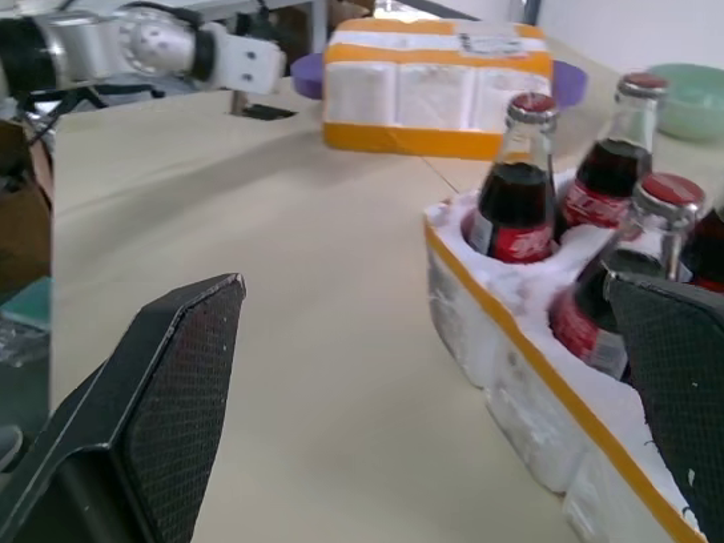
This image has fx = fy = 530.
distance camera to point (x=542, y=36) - 0.603 m
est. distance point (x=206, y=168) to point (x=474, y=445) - 0.409 m
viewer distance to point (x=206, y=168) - 0.573 m
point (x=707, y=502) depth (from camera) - 0.074 m
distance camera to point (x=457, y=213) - 0.349 m
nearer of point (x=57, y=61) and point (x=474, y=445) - Point (x=474, y=445)
